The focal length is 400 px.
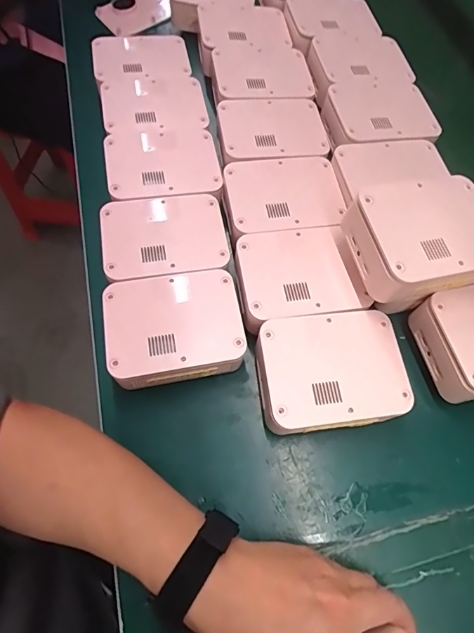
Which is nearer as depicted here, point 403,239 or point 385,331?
point 403,239

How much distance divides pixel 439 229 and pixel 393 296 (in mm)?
71

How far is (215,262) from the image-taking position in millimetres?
412

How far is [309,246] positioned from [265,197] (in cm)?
7.3

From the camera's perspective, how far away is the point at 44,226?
1346 mm

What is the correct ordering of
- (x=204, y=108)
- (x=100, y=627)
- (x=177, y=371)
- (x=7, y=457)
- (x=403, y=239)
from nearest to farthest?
(x=7, y=457), (x=403, y=239), (x=177, y=371), (x=100, y=627), (x=204, y=108)

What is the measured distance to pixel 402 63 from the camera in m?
0.513

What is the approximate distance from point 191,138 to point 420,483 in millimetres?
438

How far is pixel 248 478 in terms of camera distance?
1.247 feet

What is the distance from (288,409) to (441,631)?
0.686 feet

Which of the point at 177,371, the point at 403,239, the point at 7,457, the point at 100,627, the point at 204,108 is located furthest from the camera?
the point at 204,108

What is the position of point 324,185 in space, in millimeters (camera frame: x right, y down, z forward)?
(98, -146, 439)

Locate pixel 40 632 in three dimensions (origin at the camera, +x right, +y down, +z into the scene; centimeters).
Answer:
(-15.3, 24.6, 33.1)

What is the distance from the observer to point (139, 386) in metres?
0.387

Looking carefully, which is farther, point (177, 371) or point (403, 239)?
point (177, 371)

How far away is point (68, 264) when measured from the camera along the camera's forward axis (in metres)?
1.389

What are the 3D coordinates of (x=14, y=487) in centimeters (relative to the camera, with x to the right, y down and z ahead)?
(-15.6, 12.0, 29.4)

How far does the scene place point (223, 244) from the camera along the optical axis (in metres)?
0.421

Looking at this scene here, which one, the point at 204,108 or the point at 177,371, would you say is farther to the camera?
the point at 204,108

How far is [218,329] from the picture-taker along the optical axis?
1.267 feet

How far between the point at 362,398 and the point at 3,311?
4.801 feet

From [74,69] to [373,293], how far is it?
0.549 meters

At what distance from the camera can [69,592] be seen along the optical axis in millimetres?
405
